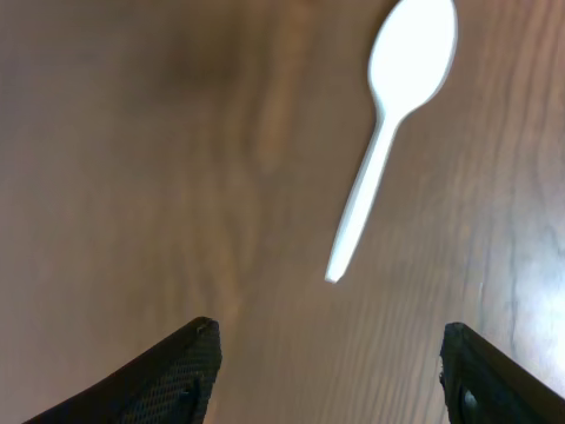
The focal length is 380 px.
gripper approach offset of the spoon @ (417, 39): 157mm
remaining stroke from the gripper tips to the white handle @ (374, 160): 145mm
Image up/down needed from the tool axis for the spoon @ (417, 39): up
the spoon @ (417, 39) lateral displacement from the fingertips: right: 48mm
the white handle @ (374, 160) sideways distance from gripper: right: 26mm
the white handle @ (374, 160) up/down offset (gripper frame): up: 4mm
